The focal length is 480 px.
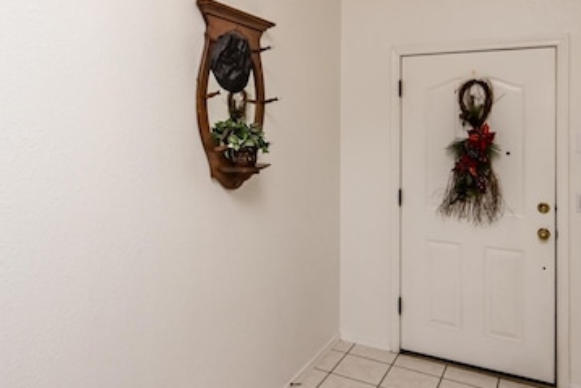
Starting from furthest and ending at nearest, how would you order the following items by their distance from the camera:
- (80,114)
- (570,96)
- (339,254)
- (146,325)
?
(339,254)
(570,96)
(146,325)
(80,114)

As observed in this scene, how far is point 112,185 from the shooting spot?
1.45m

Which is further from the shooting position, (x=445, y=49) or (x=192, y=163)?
(x=445, y=49)

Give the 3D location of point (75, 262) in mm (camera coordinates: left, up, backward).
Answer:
(617, -192, -1332)

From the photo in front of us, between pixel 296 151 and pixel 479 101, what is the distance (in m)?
1.20

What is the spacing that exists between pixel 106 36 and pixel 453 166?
2375mm

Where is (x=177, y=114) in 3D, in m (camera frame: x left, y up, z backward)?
(0.42, 0.30, -1.72)

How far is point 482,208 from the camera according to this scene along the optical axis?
3094 millimetres

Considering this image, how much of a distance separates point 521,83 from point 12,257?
9.38 ft

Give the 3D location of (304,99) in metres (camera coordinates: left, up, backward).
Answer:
(-0.07, 0.56, -2.80)

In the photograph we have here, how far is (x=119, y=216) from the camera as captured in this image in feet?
4.85

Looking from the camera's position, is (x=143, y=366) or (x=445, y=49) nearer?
(x=143, y=366)

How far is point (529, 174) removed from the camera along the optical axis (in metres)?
2.99

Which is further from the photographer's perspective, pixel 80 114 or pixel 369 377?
pixel 369 377

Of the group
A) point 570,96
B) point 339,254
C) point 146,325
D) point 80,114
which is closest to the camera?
point 80,114

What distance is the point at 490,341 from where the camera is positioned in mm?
3164

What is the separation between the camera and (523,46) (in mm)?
2913

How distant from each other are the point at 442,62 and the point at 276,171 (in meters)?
1.40

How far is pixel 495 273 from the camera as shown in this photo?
3123mm

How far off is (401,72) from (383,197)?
33.5 inches

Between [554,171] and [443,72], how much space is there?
0.86 meters

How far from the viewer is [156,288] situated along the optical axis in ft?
5.48

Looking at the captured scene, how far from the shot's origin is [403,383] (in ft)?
9.76
